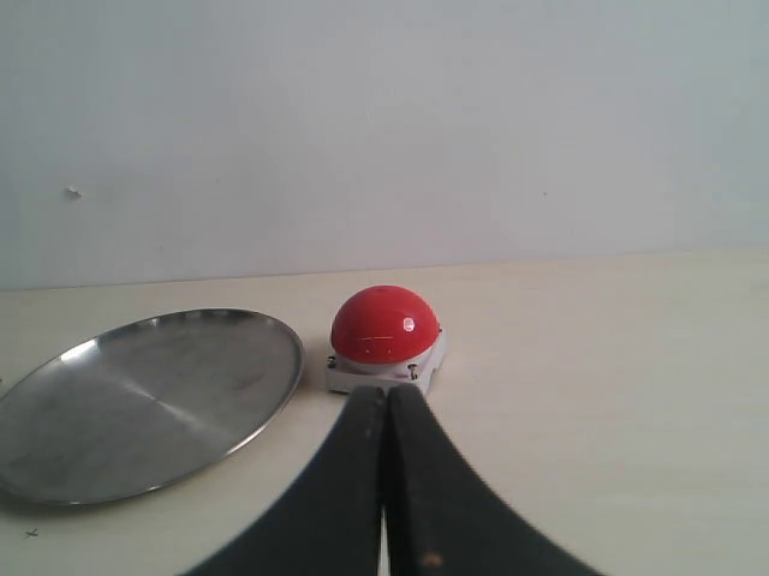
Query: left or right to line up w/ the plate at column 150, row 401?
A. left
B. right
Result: A.
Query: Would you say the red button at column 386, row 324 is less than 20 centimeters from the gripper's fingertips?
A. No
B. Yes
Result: A.
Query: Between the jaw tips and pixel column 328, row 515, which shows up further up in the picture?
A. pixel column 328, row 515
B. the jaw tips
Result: B.
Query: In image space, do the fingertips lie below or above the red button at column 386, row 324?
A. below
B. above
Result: A.
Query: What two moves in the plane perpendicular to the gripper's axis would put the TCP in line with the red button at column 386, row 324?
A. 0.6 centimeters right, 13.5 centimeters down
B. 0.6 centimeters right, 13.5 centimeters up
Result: A.
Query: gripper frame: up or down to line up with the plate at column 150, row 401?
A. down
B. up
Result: A.
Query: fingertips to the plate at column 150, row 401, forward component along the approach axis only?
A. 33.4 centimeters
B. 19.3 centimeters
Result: A.
